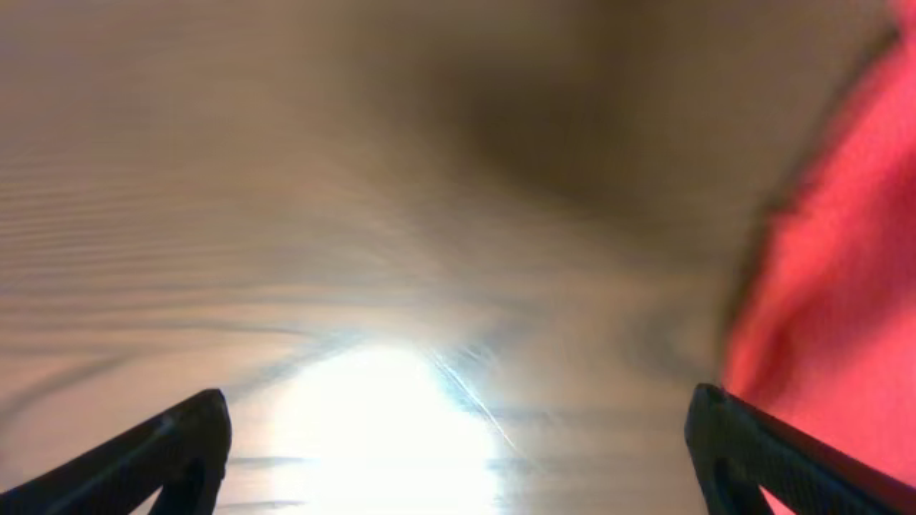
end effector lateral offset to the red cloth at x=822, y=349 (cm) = 16.6 right
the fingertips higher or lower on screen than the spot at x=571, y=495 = higher
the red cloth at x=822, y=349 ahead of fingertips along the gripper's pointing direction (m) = 0.101
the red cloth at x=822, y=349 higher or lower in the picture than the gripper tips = higher
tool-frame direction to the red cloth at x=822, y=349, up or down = down
